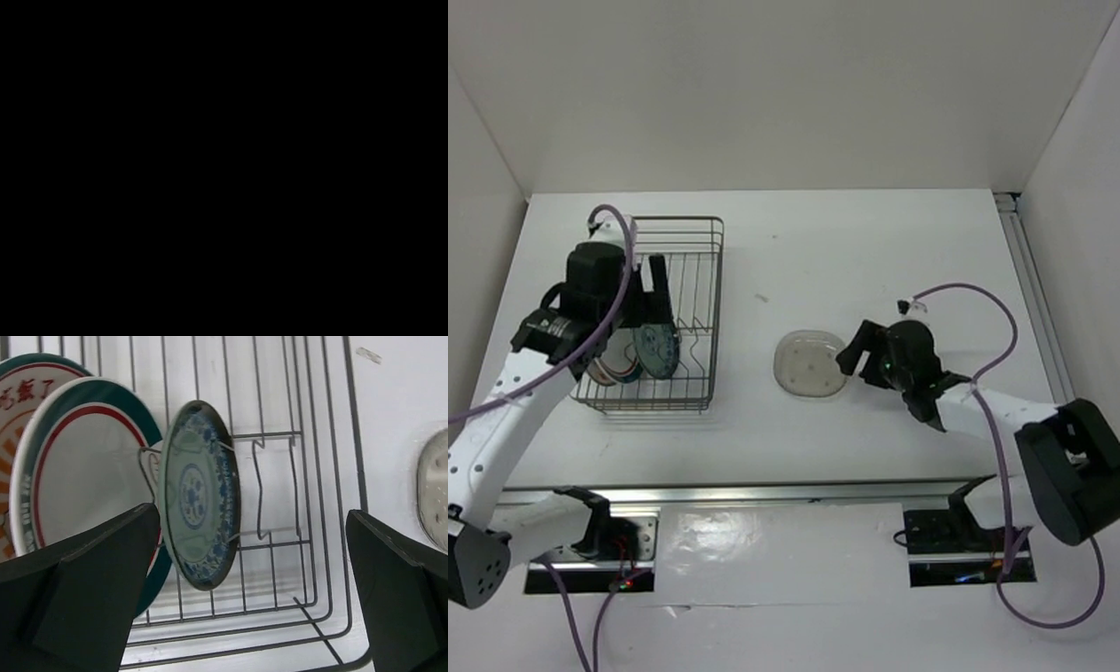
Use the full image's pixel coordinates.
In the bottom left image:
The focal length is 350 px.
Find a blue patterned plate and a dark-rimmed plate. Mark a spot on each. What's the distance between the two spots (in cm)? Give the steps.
Blue patterned plate: pixel (198, 493), depth ≈ 29.1 cm
Dark-rimmed plate: pixel (83, 482), depth ≈ 23.6 cm
Gap across the image ≈ 6.9 cm
Depth gap = 29.1 - 23.6 = 5.5 cm
Distance = sqrt(gap across the image^2 + depth gap^2) = sqrt(6.9^2 + 5.5^2) = 8.8 cm
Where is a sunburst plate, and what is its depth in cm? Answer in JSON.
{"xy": [0, 467], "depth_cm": 19.4}
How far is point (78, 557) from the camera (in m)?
0.089
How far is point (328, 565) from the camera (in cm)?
36.8
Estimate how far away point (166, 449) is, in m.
0.226
